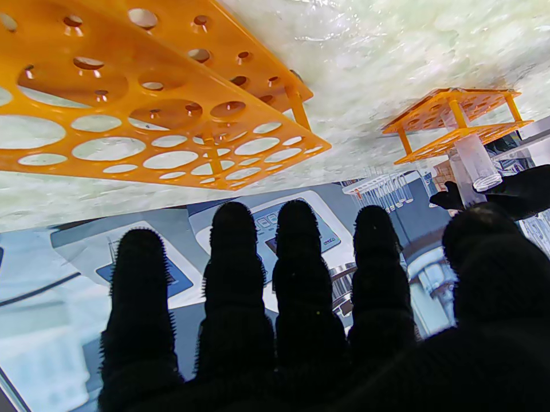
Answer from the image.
[request] When you look at this picture and think about how far things are from the camera, which would you say is nearer, the point at [285, 123] or the point at [3, 294]?
[reply] point at [285, 123]
[request] What depth does the camera see the point at [10, 342] at (cm)?
[reply] 45.7
[request] The point at [499, 85] — depth (cm)?
[reply] 39.1
[request] Measure how far the point at [10, 342] and the point at [285, 123] are from each other. (in cm)
[reply] 51.7
[request] Depth reading at the point at [345, 269] (cm)?
[reply] 86.1
[request] What is the Euclidean distance between the point at [529, 73] and the point at [3, 294] (cm)?
[reply] 77.5
[request] The point at [12, 327] or the point at [529, 73], which one's closer?
[reply] point at [529, 73]
